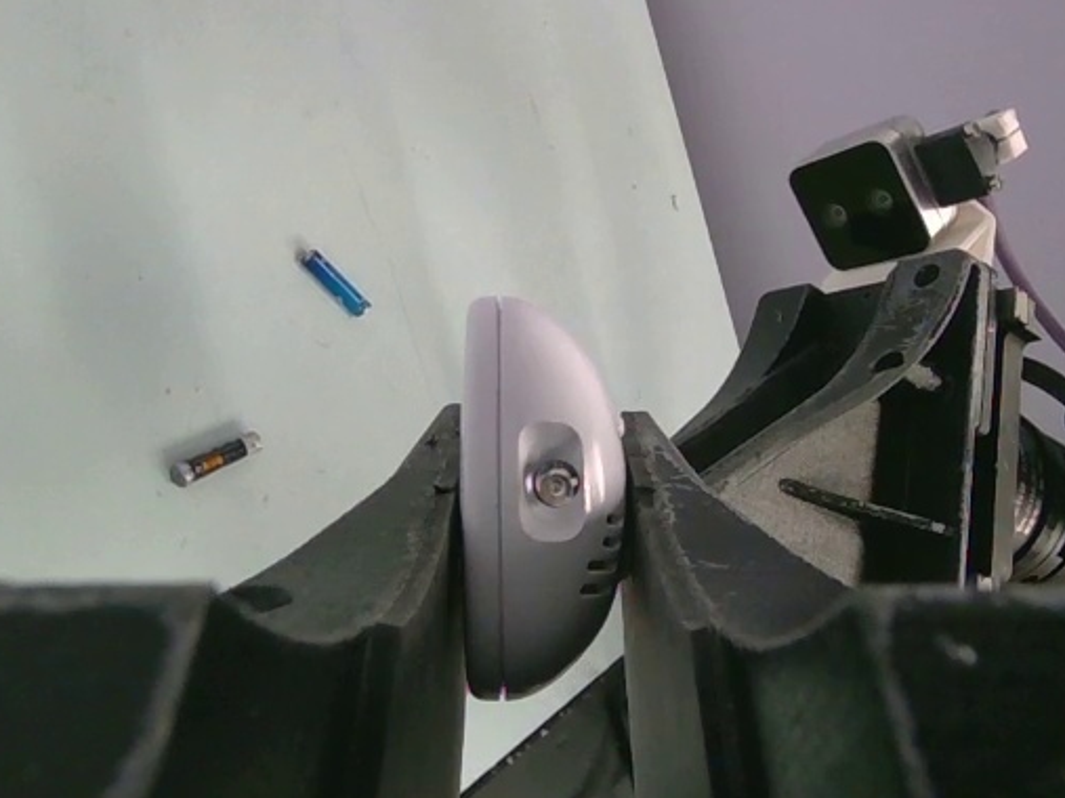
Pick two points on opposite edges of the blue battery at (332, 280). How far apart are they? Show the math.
Physical size ≈ 4.5 cm
Edge pixels: (301, 250), (364, 312)
Size in pixels = sqrt((364 - 301)^2 + (312 - 250)^2) = 88 px
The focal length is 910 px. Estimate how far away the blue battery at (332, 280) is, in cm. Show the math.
Depth = focal length * physical size / size in pixels = 910 * 4.5 / 88 = 46.5 cm
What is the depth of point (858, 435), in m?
0.23
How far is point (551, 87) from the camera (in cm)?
70.0
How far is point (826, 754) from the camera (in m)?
0.05
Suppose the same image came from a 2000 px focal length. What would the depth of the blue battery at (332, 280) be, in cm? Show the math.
Depth = focal length * physical size / size in pixels = 2000 * 4.5 / 88 = 102.3 cm
